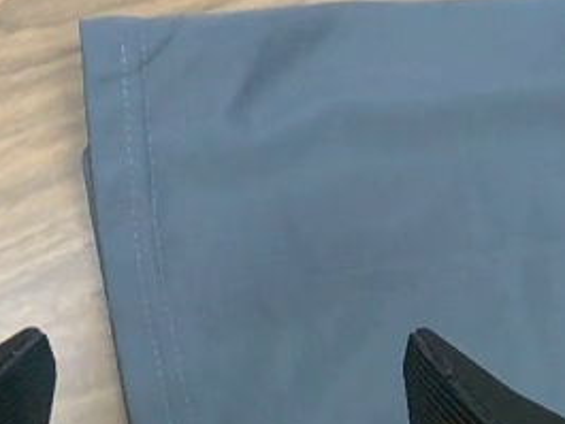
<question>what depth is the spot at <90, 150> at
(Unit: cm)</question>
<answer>24.7 cm.</answer>
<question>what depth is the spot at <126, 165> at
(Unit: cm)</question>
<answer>25.0 cm.</answer>
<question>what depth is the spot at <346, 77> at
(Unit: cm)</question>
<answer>26.9 cm.</answer>
